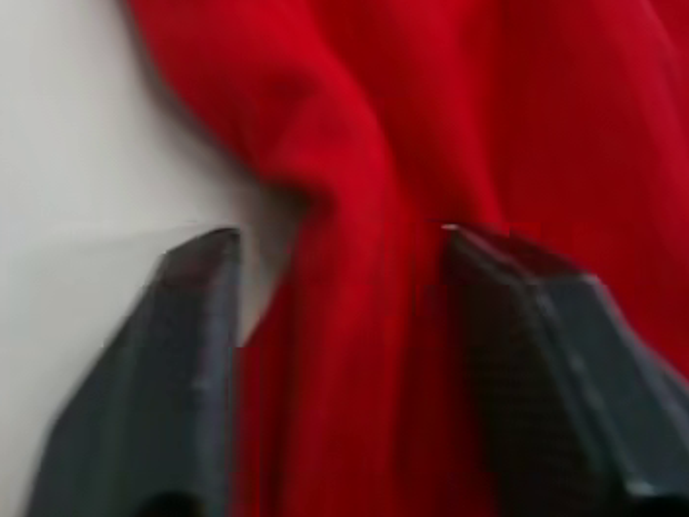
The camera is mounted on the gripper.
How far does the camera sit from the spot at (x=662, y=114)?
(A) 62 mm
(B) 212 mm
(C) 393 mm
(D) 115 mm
(D) 115 mm
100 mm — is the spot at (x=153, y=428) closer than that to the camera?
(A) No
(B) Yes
(B) Yes
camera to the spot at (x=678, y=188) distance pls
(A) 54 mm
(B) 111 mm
(B) 111 mm
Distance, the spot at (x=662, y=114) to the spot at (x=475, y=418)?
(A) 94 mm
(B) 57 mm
(B) 57 mm
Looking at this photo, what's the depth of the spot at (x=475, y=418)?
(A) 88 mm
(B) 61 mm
(A) 88 mm
